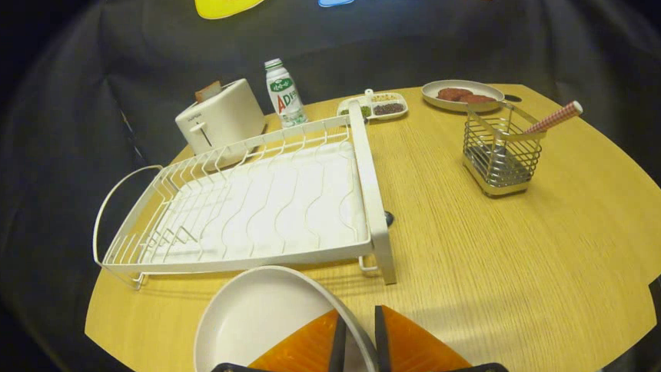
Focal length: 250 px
Range to point (422,210), in m?
About 0.286 m.
The checked pink handle vs point (273,214): is the first one farther from the camera? Write 1 for yes and 0 for no.
0
Can you see the white toaster? Write 1 for yes and 0 for no.
1
What's the distance to point (181,349) from the camera position, in m?
The depth is 0.193 m.
Compute the depth of the sectioned snack dish in camera coordinates. I need it in m.
0.548 m or so.
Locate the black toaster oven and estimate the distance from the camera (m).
There isn't a black toaster oven in this view.
